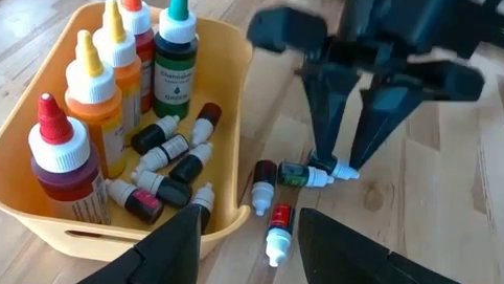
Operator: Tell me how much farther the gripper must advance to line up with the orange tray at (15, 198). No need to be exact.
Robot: Around 7 centimeters
